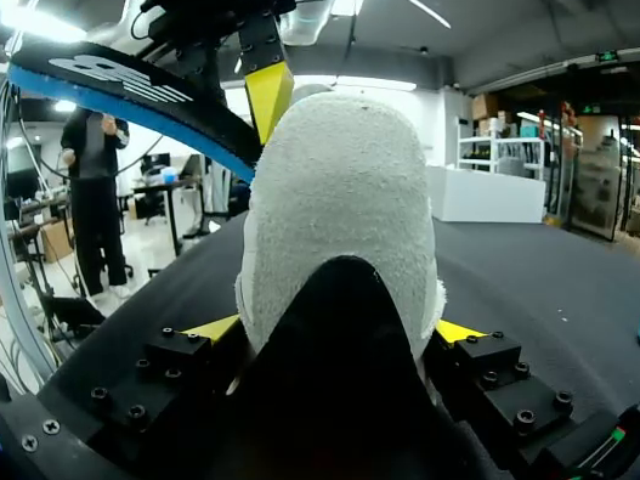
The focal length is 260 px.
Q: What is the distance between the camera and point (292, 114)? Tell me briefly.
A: The camera's distance to point (292, 114) comes out to 0.071 m.
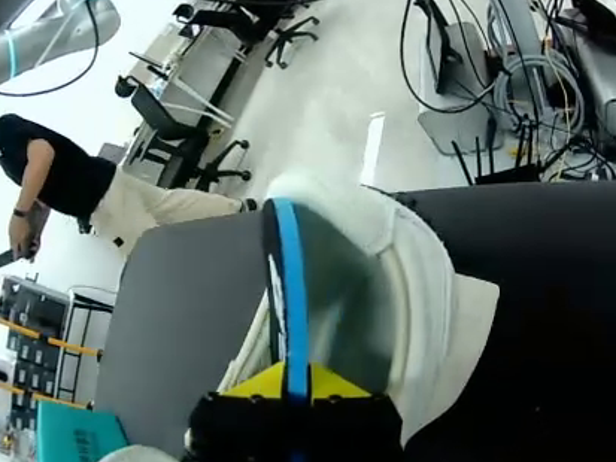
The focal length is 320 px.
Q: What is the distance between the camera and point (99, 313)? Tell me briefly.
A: The camera's distance to point (99, 313) comes out to 2.434 m.
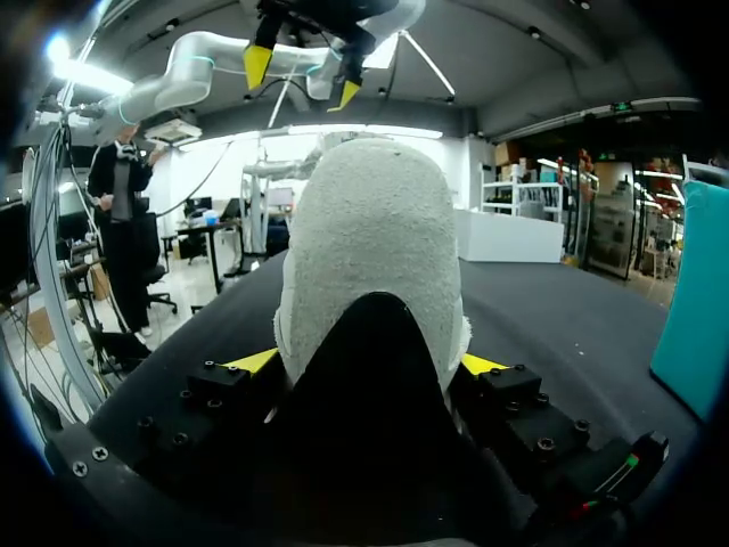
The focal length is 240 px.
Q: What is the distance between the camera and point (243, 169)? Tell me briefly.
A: The camera's distance to point (243, 169) comes out to 1.678 m.
